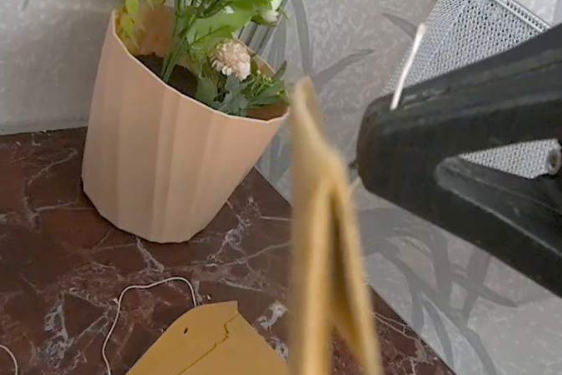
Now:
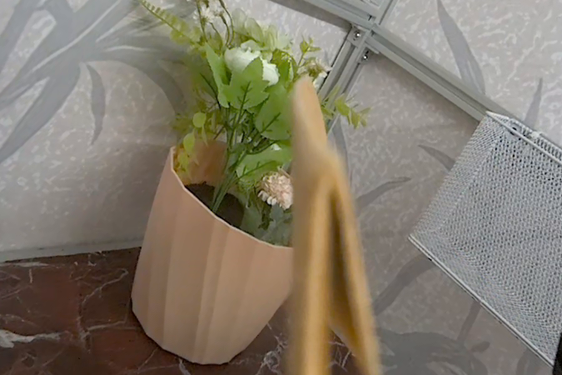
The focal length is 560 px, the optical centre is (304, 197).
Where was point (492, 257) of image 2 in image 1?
hidden
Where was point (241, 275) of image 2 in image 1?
[197, 150]
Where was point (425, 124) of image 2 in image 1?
out of view
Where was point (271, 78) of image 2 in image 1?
out of view
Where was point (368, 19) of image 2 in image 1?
out of view
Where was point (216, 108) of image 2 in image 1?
out of view
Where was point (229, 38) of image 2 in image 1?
out of view
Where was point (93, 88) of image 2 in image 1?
out of view
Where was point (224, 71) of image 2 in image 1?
out of view
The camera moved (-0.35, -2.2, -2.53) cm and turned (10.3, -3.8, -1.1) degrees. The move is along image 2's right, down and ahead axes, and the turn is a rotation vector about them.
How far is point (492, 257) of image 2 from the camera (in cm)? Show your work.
Match in image 1: hidden, so can't triangulate
Depth by eye ≈ 71.5 cm
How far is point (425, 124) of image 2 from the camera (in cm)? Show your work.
Match in image 1: out of view, so can't triangulate
Depth by eye ≈ 82.8 cm
